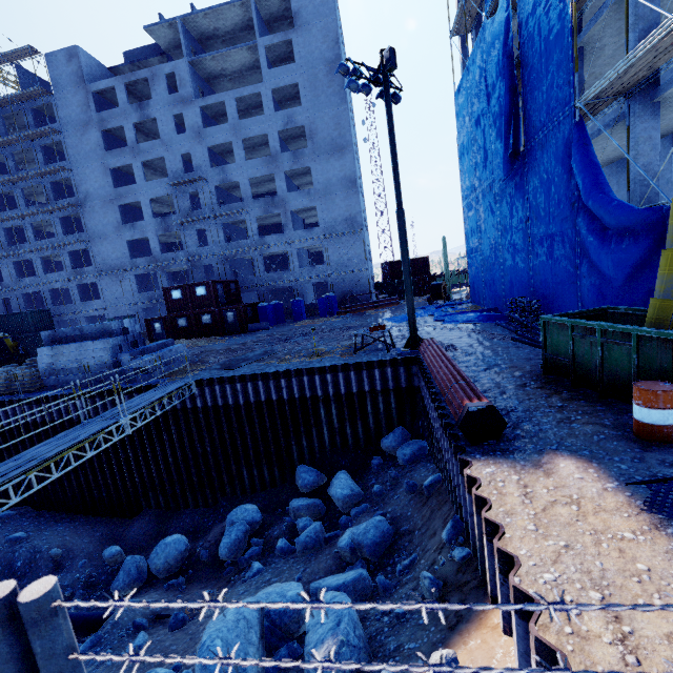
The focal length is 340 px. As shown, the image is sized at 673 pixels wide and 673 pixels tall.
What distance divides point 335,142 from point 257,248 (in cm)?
1371

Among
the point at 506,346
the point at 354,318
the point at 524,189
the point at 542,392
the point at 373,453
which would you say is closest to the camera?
the point at 542,392

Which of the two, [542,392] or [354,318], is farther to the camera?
[354,318]

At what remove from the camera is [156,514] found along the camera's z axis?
52.6 feet

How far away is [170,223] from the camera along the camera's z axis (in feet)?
126

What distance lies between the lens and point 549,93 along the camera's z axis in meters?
12.7

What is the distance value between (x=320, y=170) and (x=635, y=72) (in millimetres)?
29178

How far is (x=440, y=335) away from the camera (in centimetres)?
1673

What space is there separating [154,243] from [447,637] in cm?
4383

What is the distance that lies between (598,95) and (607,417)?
10.9 meters

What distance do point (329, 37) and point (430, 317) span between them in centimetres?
3030

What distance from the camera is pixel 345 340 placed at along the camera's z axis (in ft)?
64.0

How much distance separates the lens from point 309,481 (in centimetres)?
1336

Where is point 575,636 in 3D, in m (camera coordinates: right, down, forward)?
(2.10, 2.63, 2.95)

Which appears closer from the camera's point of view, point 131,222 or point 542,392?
point 542,392

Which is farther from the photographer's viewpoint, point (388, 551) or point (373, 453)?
point (373, 453)

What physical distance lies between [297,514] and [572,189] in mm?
15399

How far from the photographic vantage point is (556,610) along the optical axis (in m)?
0.55

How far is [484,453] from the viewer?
19.6ft

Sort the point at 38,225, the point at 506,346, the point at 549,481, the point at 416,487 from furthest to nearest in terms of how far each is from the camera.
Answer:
1. the point at 38,225
2. the point at 506,346
3. the point at 416,487
4. the point at 549,481

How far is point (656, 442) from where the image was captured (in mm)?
5457

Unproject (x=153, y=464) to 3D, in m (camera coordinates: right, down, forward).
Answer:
(-8.67, 6.03, 15.89)

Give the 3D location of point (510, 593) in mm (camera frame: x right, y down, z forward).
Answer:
(1849, 2731, 3574)
